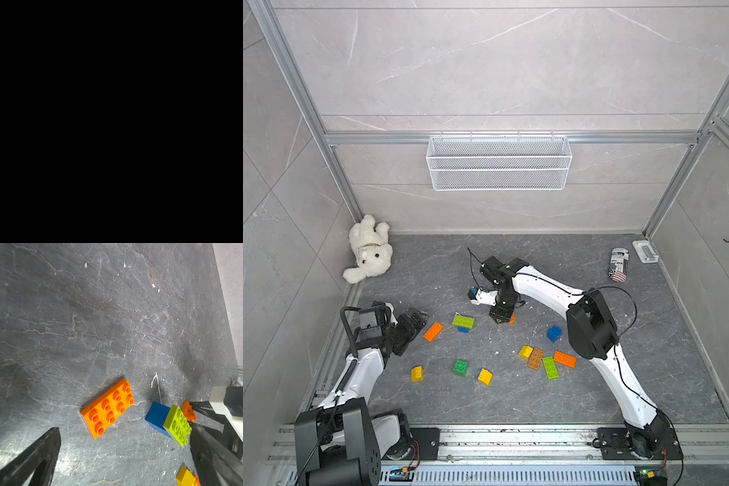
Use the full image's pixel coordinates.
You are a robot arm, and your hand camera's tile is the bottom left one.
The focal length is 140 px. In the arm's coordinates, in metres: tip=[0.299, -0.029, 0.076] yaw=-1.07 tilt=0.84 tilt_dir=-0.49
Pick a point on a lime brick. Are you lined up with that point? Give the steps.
Lime brick: at (177, 424)
Spot straight below the gripper: (86, 411)
Offset right in the image ≈ 0.111 m
Offset up in the image ≈ -0.037 m
Image right, in the arm's axes = (cos(yaw), sin(yaw)) = (cos(-1.07), sin(-1.07)) = (0.480, -0.877)
Image up, in the arm's axes = (-sin(yaw), cos(yaw)) = (0.877, 0.480)
Move = offset right · image right + offset up · image up = 0.111 · (0.480, -0.877) + (-0.037) · (0.877, 0.480) = (0.021, -0.115) m
Goal = tip + move = (0.299, -0.029) + (0.021, -0.115) = (0.320, -0.144) m
Distance to move = √(0.021² + (-0.115)²) = 0.117 m
Lined up (within 0.02 m)? 0.117 ≥ 0.02, so no
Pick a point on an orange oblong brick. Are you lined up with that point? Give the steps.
Orange oblong brick: at (107, 409)
Spot straight below the gripper: (86, 411)
Offset right in the image ≈ 0.023 m
Offset up in the image ≈ -0.004 m
Image right, in the arm's axes = (cos(yaw), sin(yaw)) = (cos(-1.07), sin(-1.07)) = (0.480, -0.877)
Image up, in the arm's axes = (-sin(yaw), cos(yaw)) = (0.877, 0.480)
Move = offset right · image right + offset up · image up = 0.023 · (0.480, -0.877) + (-0.004) · (0.877, 0.480) = (0.008, -0.022) m
Goal = tip + move = (0.299, -0.029) + (0.008, -0.022) = (0.307, -0.051) m
Distance to move = √(0.008² + (-0.022)²) = 0.023 m
Lined up (within 0.02 m)? 0.023 ≥ 0.02, so no
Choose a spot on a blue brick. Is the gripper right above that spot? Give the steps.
Blue brick: at (157, 416)
Spot straight below the gripper: (86, 411)
Offset right in the image ≈ 0.111 m
Offset up in the image ≈ -0.037 m
Image right, in the arm's axes = (cos(yaw), sin(yaw)) = (cos(-1.07), sin(-1.07)) = (0.480, -0.877)
Image up, in the arm's axes = (-sin(yaw), cos(yaw)) = (0.877, 0.480)
Move = offset right · image right + offset up · image up = 0.111 · (0.480, -0.877) + (-0.037) · (0.877, 0.480) = (0.021, -0.115) m
Goal = tip + move = (0.299, -0.029) + (0.021, -0.115) = (0.320, -0.144) m
Distance to move = √(0.021² + (-0.115)²) = 0.117 m
Lined up (within 0.02 m)? 0.117 ≥ 0.02, so no
